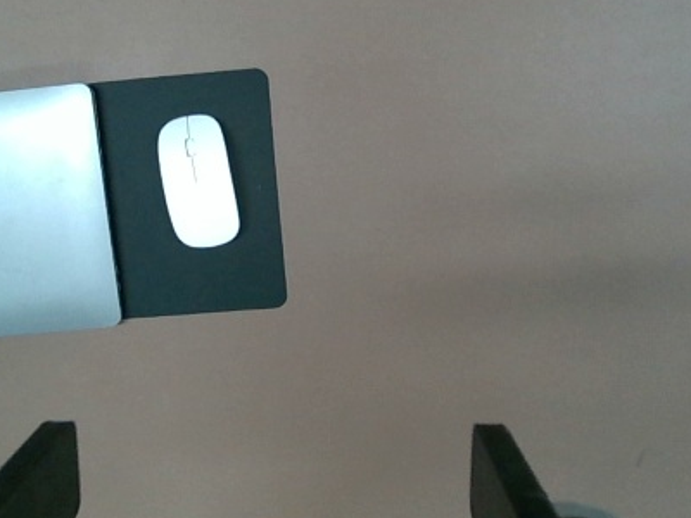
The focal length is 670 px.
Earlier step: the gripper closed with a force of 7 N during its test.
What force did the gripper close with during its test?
The gripper closed with a force of 7 N.
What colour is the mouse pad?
Very dark, almost black
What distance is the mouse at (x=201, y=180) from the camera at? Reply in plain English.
From where the picture was taken, the mouse at (x=201, y=180) is about 55.8 centimetres away.
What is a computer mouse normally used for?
It is used to move the pointer and click on things on a computer screen.
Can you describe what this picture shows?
A white mouse rests on a dark pad beside a flat silver object on a brownish surface, with two dark gripper fingers at the bottom edge.
